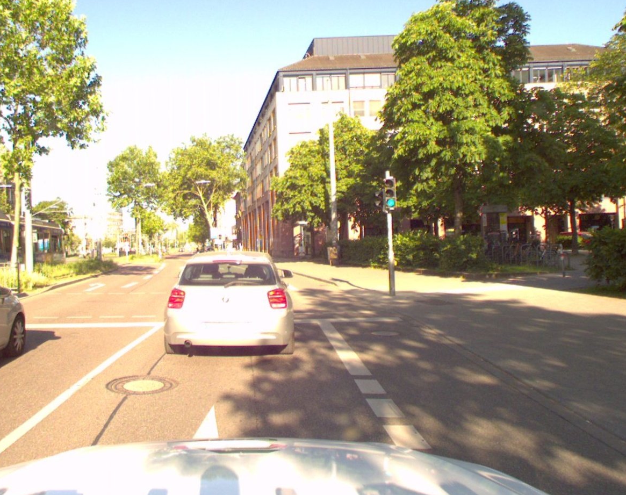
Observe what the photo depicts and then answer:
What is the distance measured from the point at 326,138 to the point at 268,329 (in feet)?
106

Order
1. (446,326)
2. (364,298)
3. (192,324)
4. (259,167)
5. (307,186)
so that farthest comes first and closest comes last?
(259,167) → (307,186) → (364,298) → (446,326) → (192,324)

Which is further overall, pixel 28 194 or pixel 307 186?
pixel 307 186

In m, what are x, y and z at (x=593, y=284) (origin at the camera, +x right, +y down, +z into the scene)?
(6.99, 0.93, 14.78)

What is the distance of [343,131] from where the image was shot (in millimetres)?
38535

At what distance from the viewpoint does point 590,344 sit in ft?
25.6

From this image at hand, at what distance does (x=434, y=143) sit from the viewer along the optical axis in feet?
68.1

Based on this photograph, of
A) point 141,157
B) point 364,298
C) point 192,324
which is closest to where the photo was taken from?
point 192,324

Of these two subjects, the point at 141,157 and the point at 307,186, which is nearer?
the point at 307,186

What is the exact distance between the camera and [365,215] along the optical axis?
3718 cm

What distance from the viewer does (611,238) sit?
1339 cm

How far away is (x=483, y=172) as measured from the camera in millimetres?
20670

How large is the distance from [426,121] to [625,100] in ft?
30.2

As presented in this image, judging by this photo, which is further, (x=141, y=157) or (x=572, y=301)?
(x=141, y=157)

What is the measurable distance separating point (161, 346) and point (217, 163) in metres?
73.3

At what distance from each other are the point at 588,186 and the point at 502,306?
22.6 m

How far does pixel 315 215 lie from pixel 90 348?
3087 cm

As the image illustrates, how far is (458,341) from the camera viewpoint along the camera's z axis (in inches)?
323

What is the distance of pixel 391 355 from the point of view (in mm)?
7192

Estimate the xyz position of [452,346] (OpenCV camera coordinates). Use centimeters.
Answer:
(191, 139, 789)

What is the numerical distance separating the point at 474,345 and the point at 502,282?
33.8ft

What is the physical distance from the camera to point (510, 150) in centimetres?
2143

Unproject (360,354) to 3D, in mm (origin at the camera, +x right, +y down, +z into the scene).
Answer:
(565, 1406, 7185)
